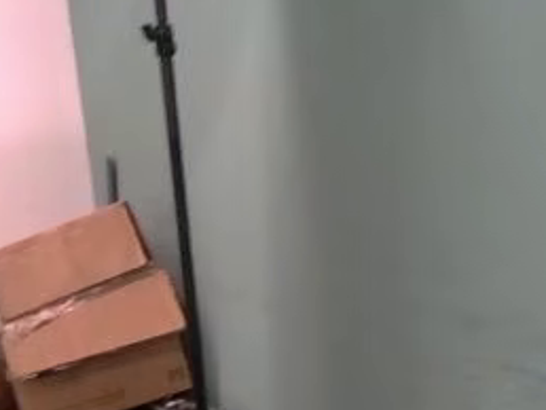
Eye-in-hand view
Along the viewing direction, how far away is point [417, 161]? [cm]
~112.4cm
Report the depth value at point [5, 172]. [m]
~2.600m
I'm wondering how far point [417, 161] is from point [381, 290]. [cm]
~20.8cm
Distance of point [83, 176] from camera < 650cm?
Yep
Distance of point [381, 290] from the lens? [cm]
~122.6cm
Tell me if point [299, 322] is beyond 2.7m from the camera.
Nope
